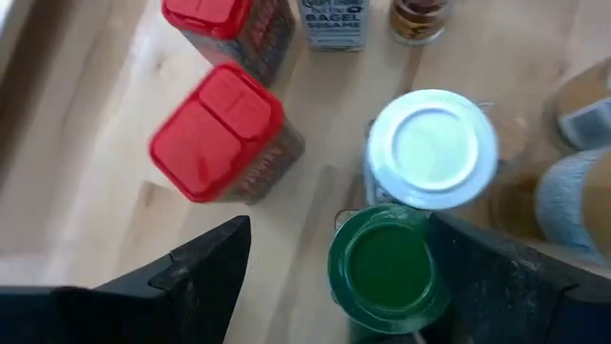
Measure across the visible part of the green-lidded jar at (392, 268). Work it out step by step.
Physical span ≈ 3.5 cm
Endpoints: (330, 286), (432, 258)
Apparent span = sqrt((432 - 330)^2 + (286 - 258)^2) = 106 px
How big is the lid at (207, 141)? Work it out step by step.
Physical span ≈ 5.9 cm
Endpoints: (172, 180), (260, 85)
Apparent span = sqrt((260 - 172)^2 + (180 - 85)^2) = 129 px
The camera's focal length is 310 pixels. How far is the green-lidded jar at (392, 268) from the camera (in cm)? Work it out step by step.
Distance from the camera = focal length * physical span / apparent span = 310 * 3.5 / 106 = 10.2 cm
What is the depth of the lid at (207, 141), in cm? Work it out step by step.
Distance from the camera = focal length * physical span / apparent span = 310 * 5.9 / 129 = 14.2 cm
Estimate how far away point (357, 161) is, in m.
0.208
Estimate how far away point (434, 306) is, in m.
0.100
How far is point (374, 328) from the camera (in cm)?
10.2
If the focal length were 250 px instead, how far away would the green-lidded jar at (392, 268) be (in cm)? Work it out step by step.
Distance from the camera = focal length * physical span / apparent span = 250 * 3.5 / 106 = 8.3 cm
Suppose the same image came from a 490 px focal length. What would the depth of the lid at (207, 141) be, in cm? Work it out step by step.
Distance from the camera = focal length * physical span / apparent span = 490 * 5.9 / 129 = 22.4 cm
